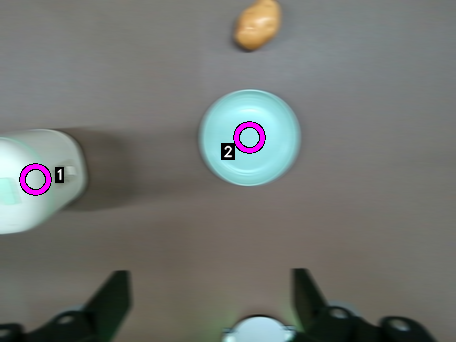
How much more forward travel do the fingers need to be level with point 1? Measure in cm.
Approx. 28.7 cm.
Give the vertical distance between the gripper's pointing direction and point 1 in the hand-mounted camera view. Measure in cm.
A correction of 0.4 cm up.
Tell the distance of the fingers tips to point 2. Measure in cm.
approx 44.1 cm
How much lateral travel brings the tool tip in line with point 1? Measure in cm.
30.8 cm to the left, more or less.
